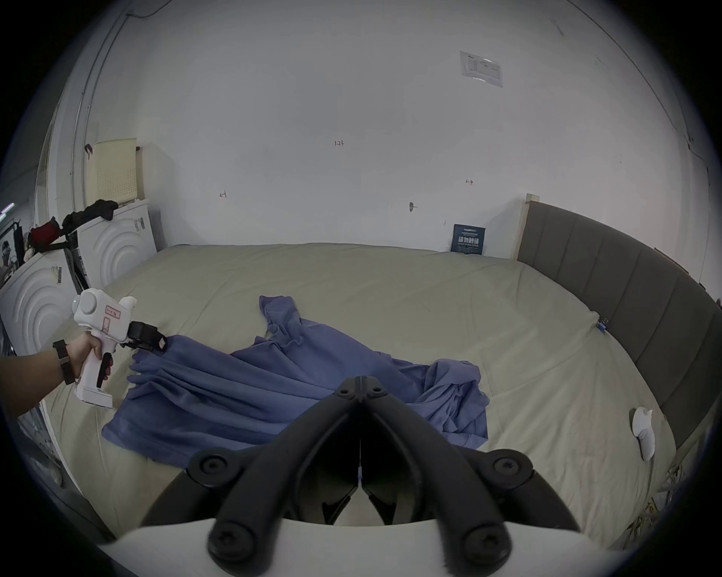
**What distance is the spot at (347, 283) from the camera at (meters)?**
0.595 meters

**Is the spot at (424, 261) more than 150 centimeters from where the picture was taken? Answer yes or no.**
no

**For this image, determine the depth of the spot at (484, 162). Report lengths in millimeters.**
772 millimeters

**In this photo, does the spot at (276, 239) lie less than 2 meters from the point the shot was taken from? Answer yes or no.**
yes

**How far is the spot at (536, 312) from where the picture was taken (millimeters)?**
443 millimeters

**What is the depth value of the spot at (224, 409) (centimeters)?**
24.0 centimeters

